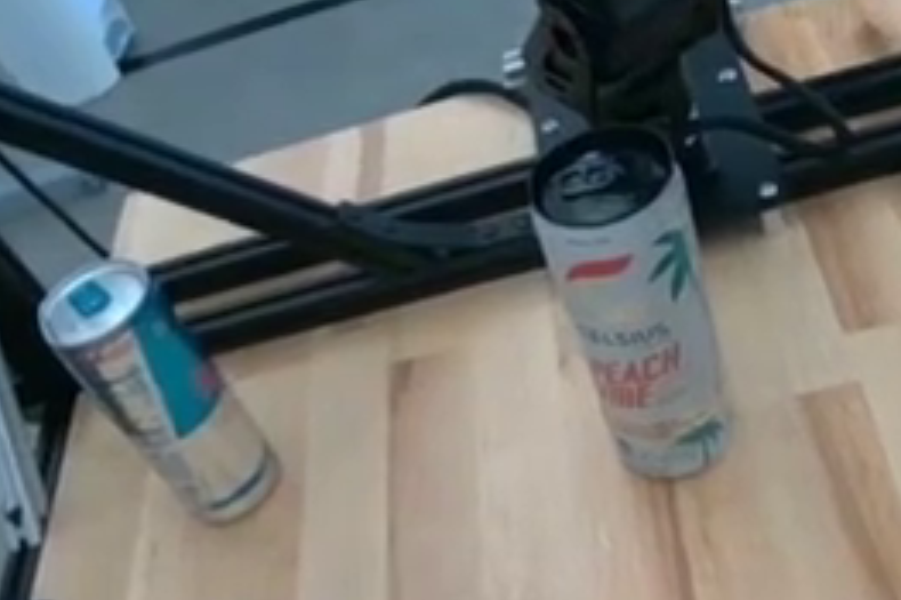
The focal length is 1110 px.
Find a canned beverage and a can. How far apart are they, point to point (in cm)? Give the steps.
Canned beverage: pixel (128, 351), depth ≈ 47.4 cm
Can: pixel (608, 190), depth ≈ 39.9 cm
Offset across the image ≈ 20.7 cm
Depth offset = 47.4 - 39.9 = 7.5 cm
Total distance = √(offset across the image² + depth offset²) = √(20.7² + 7.5²) = 22.0 cm
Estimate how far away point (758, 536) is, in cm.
47.5
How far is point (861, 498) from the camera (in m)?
0.473
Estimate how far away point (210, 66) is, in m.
2.590
